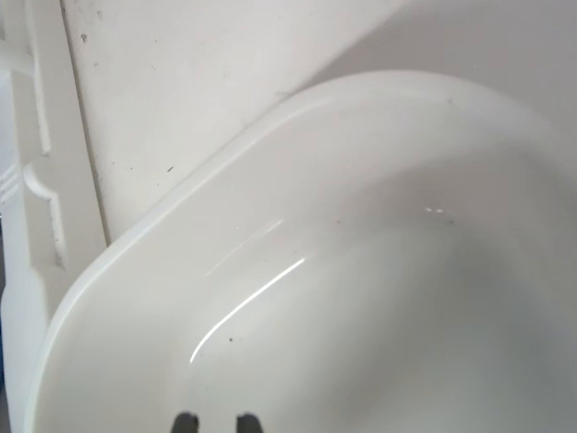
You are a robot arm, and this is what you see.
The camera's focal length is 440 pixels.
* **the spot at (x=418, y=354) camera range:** 151 mm
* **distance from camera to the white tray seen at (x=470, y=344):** 145 mm
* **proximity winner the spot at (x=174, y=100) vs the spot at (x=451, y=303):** The spot at (x=451, y=303)
